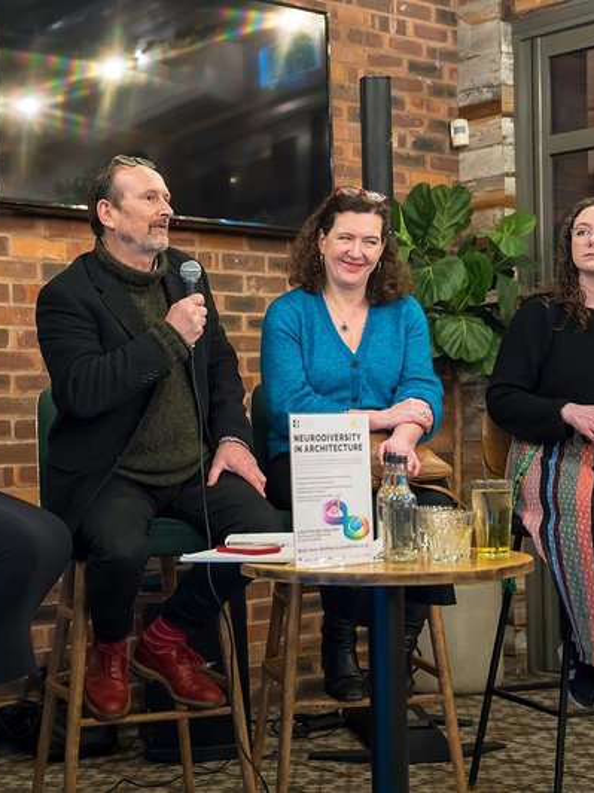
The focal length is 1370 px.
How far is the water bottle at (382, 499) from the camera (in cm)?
246.5
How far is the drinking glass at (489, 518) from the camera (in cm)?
257.2
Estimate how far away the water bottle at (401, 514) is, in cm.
242.6
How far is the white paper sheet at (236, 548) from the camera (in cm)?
246.3
